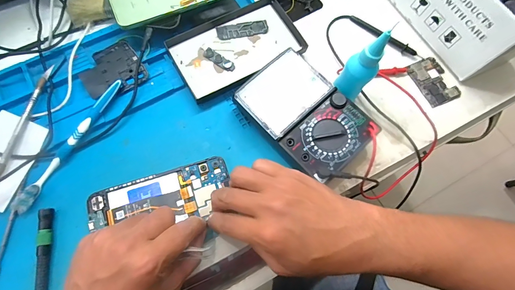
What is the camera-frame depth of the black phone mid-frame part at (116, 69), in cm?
38.9
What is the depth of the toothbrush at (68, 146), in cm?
35.2
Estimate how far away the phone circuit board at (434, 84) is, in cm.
40.5
